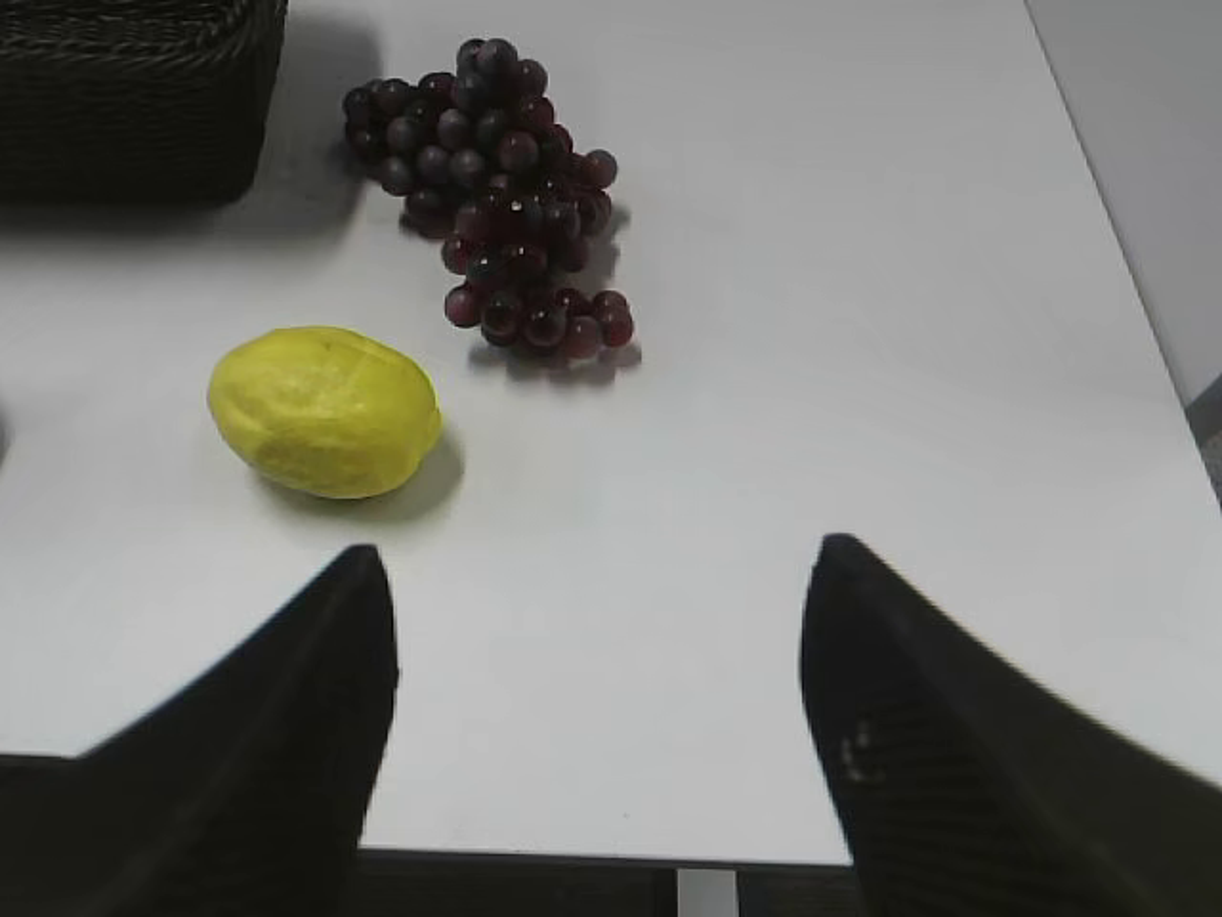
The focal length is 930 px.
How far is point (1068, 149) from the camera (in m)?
0.555
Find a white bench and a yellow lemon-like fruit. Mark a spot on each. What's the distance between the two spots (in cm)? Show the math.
White bench: at (917, 287), depth ≈ 48.6 cm
Yellow lemon-like fruit: at (327, 409), depth ≈ 34.8 cm
Offset in the image plane ≈ 27.1 cm
Depth offset = 48.6 - 34.8 = 13.8 cm
Distance = √(offset in the image plane² + depth offset²) = √(27.1² + 13.8²) = 30.4 cm
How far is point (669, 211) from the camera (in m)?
0.512
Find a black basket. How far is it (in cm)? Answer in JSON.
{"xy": [134, 98], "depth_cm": 41.4}
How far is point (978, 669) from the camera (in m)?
0.087
